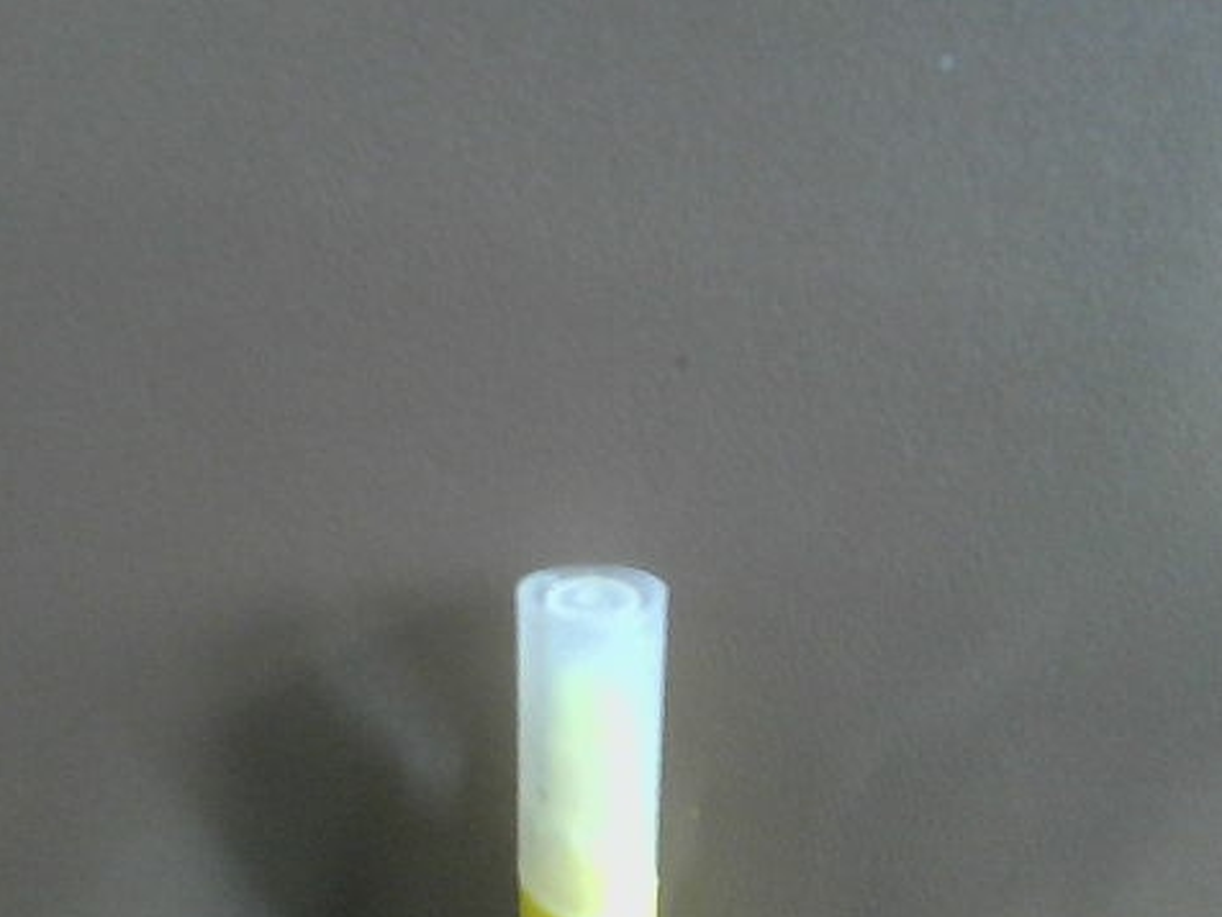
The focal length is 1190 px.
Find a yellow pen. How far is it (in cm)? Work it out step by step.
Pixel: (586, 620)
Endpoints: (519, 847), (655, 847)
Size in the image = 655 - 519 = 136 px
Real size ≈ 1.5 cm
Distance from the camera = focal length × real size / size in the image = 1190 × 1.5 / 136 = 13.1 cm
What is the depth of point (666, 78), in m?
0.117
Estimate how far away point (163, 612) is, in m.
0.135
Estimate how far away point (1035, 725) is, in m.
0.138
